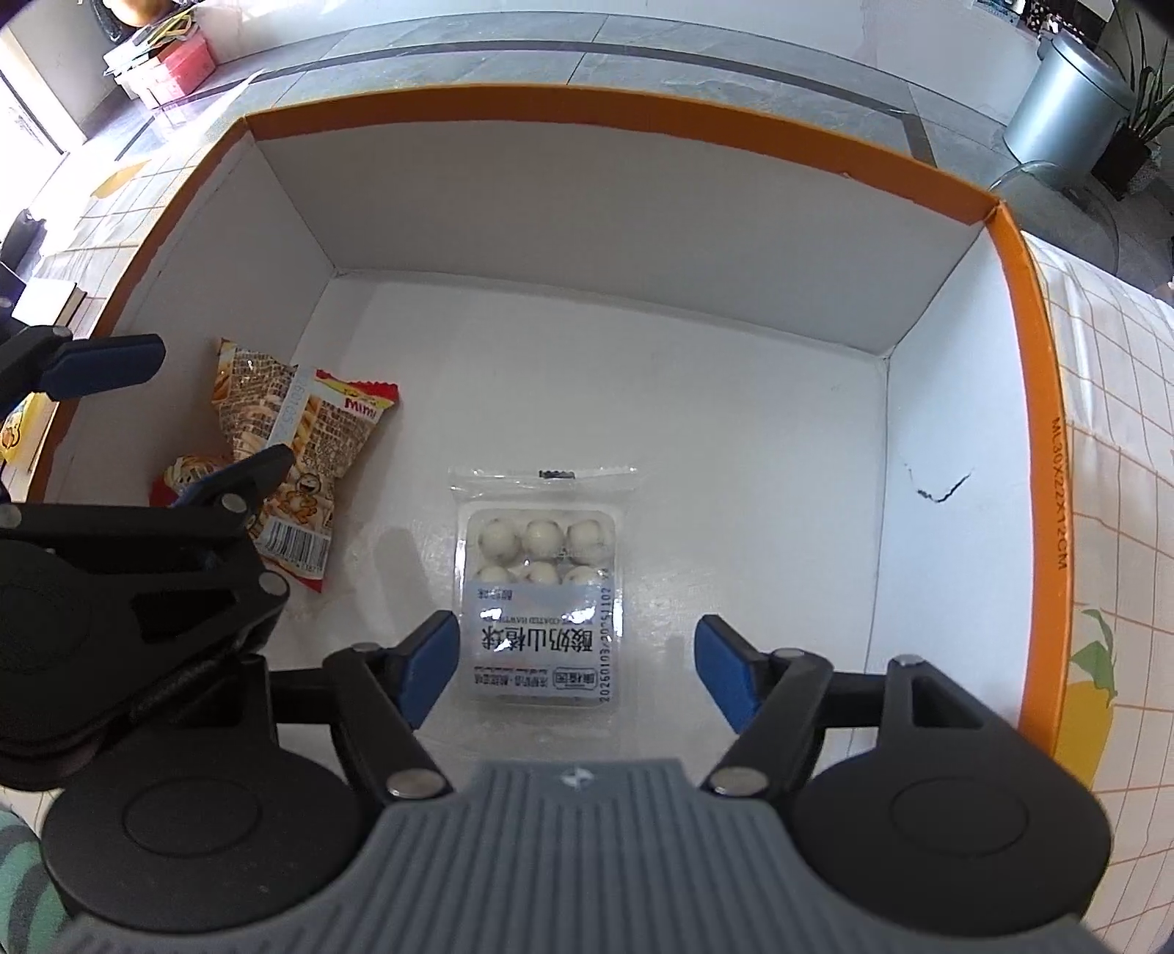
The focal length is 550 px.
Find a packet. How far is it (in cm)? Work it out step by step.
Pixel: (540, 584)
Endpoints: (544, 471), (544, 703)
Size in the image = 703 - 471 = 232 px
True size ≈ 8.7 cm
Distance from the camera = focal length * true size / size in the image = 550 * 8.7 / 232 = 20.6 cm
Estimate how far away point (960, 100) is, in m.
0.88
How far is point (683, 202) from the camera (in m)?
0.17
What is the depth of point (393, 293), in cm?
24.9
